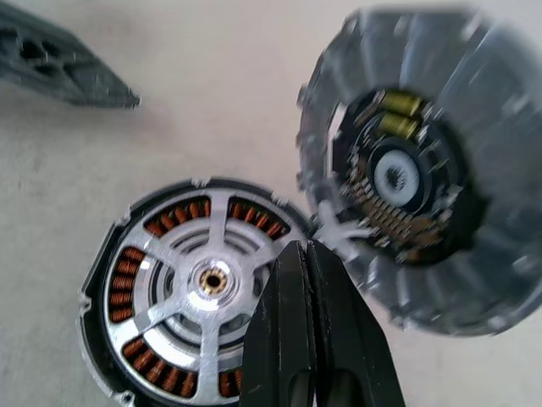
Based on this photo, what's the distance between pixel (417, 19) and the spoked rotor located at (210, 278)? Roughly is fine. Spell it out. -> nine centimetres
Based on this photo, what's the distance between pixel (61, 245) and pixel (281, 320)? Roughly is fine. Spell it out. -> eleven centimetres
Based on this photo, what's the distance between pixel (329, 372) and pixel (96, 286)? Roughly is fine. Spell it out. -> nine centimetres
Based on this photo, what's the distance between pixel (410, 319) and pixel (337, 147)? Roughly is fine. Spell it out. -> six centimetres
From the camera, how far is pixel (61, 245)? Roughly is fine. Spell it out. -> thirteen centimetres
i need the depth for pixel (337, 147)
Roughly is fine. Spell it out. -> eleven centimetres
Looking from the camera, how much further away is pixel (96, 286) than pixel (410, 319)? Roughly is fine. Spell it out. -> two centimetres
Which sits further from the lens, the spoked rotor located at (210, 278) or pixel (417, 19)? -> the spoked rotor located at (210, 278)
